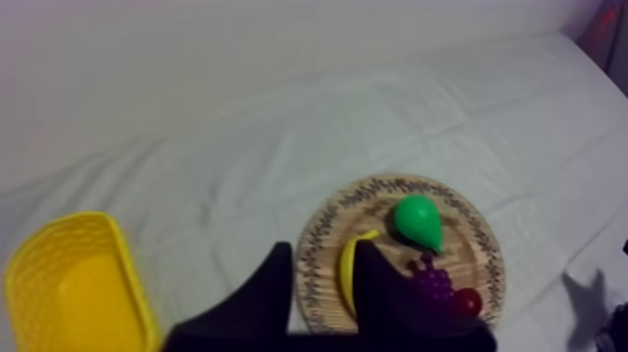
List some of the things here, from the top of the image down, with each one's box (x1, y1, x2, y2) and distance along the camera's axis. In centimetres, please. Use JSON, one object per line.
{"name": "round patterned plate", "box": [296, 175, 506, 332], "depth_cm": 52.1}
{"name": "green toy fruit", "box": [394, 195, 443, 254], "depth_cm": 49.5}
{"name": "yellow plastic basket", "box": [6, 213, 160, 352], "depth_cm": 43.9}
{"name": "yellow toy banana", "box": [339, 230, 379, 316], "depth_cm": 48.9}
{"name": "purple toy grapes", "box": [408, 253, 455, 306], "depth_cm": 44.7}
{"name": "red toy fruit", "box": [453, 287, 482, 317], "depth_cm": 44.0}

